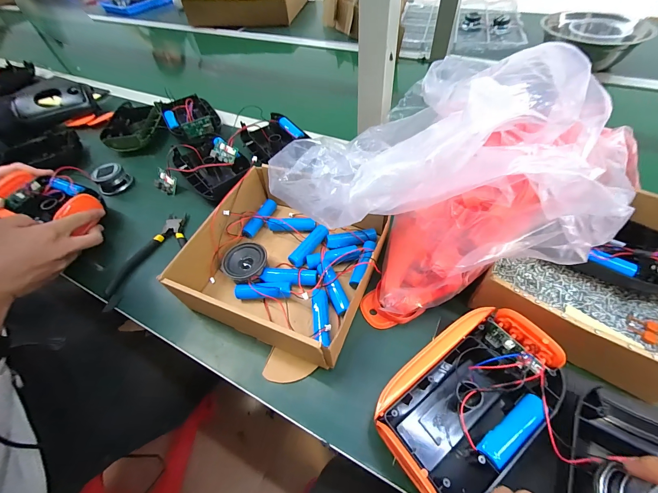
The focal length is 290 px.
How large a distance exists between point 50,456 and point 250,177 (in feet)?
1.65

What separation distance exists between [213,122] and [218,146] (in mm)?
94

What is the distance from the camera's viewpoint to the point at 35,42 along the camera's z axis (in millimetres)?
1594

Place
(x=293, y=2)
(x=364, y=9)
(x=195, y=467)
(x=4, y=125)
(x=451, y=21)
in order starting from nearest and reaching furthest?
(x=364, y=9) → (x=4, y=125) → (x=451, y=21) → (x=195, y=467) → (x=293, y=2)

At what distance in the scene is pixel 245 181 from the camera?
402 millimetres

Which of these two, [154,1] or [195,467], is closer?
[195,467]

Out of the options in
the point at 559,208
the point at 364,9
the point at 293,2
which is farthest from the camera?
the point at 293,2

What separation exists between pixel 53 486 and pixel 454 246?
65.7 cm

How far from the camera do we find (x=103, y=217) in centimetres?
45.4

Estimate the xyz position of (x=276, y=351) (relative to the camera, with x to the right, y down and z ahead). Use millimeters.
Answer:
(-58, 115, 318)

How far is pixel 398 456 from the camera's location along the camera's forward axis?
23.6cm

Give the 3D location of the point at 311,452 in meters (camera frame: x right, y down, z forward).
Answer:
(-0.057, 0.664, 0.934)

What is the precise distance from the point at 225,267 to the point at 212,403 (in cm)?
82.3

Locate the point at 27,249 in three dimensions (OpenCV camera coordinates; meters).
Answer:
(-0.366, 0.003, 0.352)

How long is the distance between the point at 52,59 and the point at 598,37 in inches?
93.30

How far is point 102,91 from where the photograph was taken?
0.74 m

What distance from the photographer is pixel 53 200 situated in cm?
46.7

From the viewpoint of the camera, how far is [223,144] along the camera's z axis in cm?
48.9

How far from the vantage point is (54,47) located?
4.930 feet

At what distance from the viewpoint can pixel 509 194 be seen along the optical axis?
281 millimetres

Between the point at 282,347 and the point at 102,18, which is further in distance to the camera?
the point at 102,18

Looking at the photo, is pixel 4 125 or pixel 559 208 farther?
pixel 4 125

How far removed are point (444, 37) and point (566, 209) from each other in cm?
69.3
